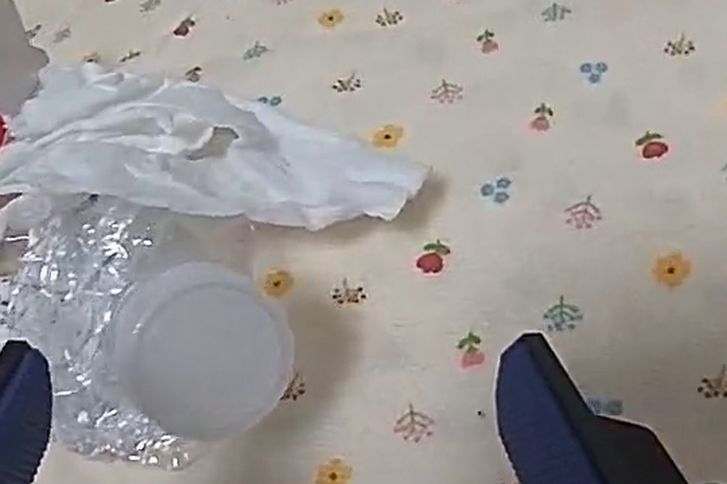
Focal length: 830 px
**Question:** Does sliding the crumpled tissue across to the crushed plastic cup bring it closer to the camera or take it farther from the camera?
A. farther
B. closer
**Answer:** B. closer

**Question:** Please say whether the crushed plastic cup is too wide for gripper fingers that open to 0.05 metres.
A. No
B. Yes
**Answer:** A. No

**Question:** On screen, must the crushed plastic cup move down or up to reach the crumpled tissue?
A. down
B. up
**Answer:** B. up

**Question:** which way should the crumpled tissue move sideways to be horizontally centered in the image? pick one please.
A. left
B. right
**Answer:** B. right

